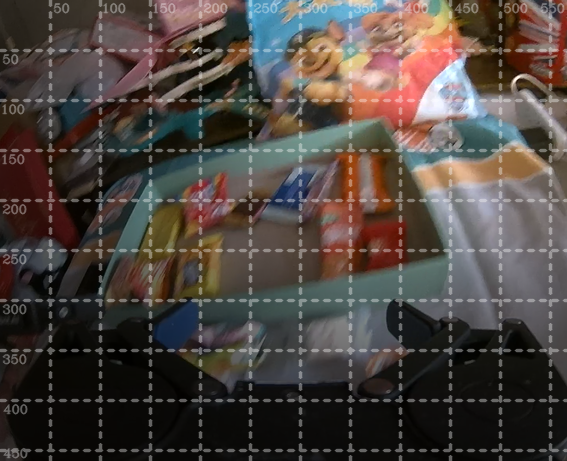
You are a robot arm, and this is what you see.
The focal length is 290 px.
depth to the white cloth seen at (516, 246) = 9.4 inches.
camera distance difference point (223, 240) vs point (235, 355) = 5.6 inches.
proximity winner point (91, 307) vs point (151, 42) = Point (91, 307).
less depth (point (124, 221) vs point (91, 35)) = Point (124, 221).
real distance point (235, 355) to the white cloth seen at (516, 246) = 12.0 inches.
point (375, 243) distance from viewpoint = 11.0 inches.
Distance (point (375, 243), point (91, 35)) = 39.0 inches.
